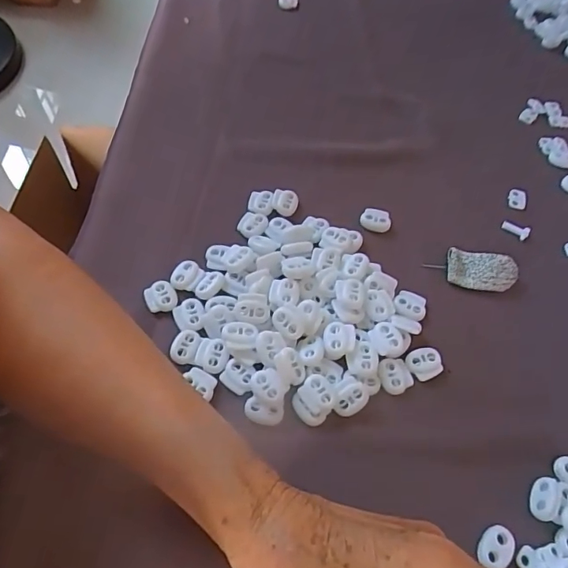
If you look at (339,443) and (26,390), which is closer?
(26,390)

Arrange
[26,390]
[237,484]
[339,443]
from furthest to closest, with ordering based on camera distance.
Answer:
1. [339,443]
2. [26,390]
3. [237,484]

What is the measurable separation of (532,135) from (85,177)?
2.140 ft

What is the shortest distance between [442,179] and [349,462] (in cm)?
25.1

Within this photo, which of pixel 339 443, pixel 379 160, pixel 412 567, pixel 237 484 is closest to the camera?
pixel 412 567

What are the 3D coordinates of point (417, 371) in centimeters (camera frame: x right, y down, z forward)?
(8.2, 5.4, 29.3)

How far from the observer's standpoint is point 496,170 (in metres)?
0.41

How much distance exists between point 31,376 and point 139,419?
0.06 meters

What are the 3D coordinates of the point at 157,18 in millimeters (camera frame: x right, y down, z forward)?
(-129, -270, 487)

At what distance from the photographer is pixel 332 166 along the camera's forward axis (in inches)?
15.60

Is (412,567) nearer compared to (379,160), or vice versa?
(412,567)

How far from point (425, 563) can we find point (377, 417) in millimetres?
104

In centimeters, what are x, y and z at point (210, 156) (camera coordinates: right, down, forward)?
(-8.1, -13.9, 52.4)

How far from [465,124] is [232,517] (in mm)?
407

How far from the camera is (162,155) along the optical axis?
545 millimetres

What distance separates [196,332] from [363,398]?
0.358 ft

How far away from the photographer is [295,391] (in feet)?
0.92

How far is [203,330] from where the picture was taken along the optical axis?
300 millimetres

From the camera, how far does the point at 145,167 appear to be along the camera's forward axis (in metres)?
0.57

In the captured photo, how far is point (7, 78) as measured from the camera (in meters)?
1.24

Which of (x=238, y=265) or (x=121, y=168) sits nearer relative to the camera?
(x=238, y=265)

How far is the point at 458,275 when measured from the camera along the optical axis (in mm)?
332

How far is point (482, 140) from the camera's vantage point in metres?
0.43
